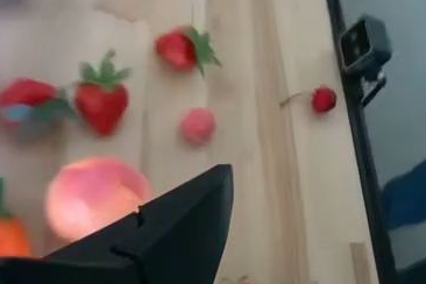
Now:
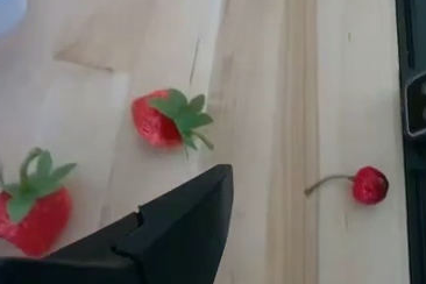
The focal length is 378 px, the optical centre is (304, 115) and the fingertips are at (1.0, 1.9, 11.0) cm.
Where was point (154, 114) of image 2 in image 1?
[181, 40]
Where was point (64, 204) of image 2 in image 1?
[123, 98]
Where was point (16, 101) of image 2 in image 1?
[69, 36]
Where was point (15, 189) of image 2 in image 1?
[95, 80]
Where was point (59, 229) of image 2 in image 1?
[117, 118]
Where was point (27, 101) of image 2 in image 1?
[77, 37]
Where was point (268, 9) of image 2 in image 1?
out of view
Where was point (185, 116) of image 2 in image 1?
[200, 45]
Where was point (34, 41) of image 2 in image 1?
out of view
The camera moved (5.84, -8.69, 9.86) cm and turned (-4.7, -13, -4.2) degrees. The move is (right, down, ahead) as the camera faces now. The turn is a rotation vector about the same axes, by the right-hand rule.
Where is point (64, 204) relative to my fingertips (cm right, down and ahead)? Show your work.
Match in image 1: (123, 98)
Lens distortion: small
Without the rotation = (123, 98) rotated by (4.7, 13, 4.2) degrees = (221, 60)
Disparity in x = 221 - 64 = 157 px
Pixels from centre = 221 - 304 = -83 px
Depth = (focal length * move right - pixels from centre * move ahead) / disparity = (378 * 5.84 - (-83) * 9.86) / 157 = (2207.52 - (-818.38)) / 157 = 3025.9 / 157 = 19.3 cm
Right of the camera ~ -12.4 cm
Down from the camera ~ 4.6 cm
From the fingertips = (right, down, depth) - fingertips = (-12.4, 4.6, 19.3) - (1.0, 1.9, 11.0) = (-13.4, 2.7, 8.3) cm
Would the fingertips close on that exact spot? no
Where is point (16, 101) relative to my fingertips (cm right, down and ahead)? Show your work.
Match in image 1: (69, 36)
Lens distortion: small
Without the rotation = (69, 36) rotated by (4.7, 13, 4.2) degrees = (178, 0)
Disparity in x = 178 - 16 = 162 px
Pixels from centre = 178 - 304 = -126 px
Depth = (focal length * move right - pixels from centre * move ahead) / disparity = (378 * 5.84 - (-126) * 9.86) / 162 = (2207.52 - (-1242.36)) / 162 = 3449.88 / 162 = 21.3 cm
Right of the camera ~ -16.4 cm
Down from the camera ~ -0.8 cm
From the fingertips = (right, down, depth) - fingertips = (-16.4, -0.8, 21.3) - (1.0, 1.9, 11.0) = (-17.4, -2.7, 10.3) cm
Would the fingertips close on that exact spot? no
